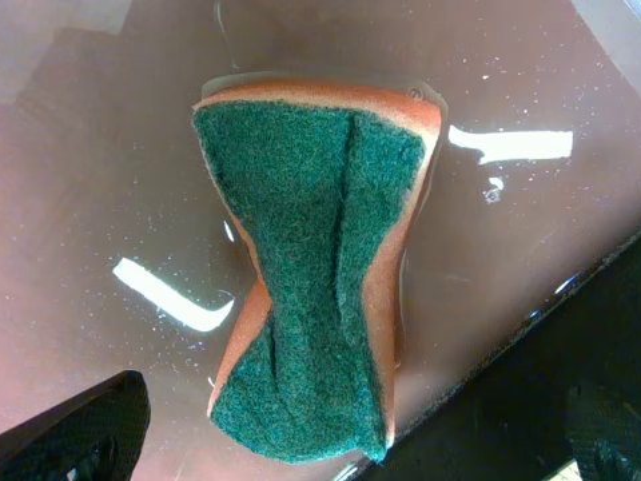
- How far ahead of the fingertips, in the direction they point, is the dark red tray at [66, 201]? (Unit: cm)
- Approx. 3.6 centimeters.
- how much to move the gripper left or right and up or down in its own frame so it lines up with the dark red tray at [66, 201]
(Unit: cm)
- Left 7.7 centimeters / up 3.2 centimeters.
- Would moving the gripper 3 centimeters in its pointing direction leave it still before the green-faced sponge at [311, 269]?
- No.
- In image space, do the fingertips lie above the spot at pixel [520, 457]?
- Yes.
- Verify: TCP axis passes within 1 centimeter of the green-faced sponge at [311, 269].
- No.
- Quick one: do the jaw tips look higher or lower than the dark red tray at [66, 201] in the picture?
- Lower.
